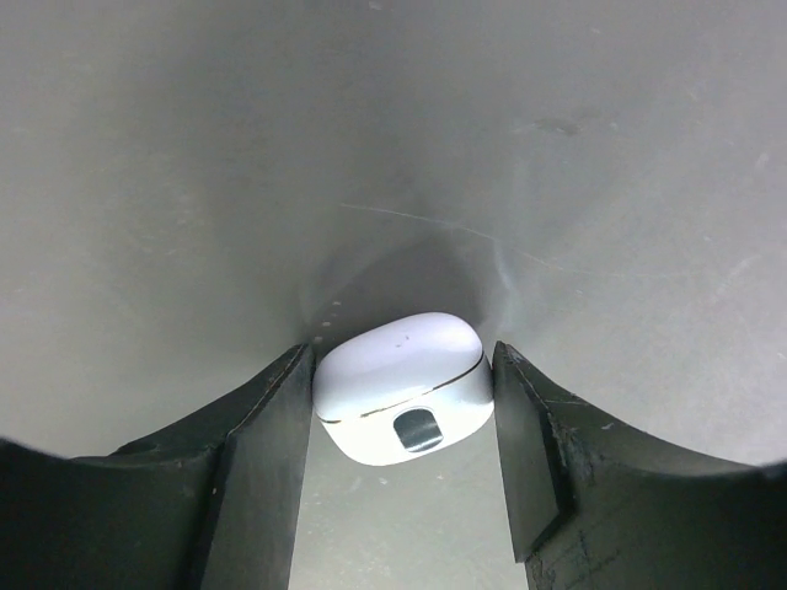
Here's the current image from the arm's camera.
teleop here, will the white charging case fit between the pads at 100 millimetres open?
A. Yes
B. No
A.
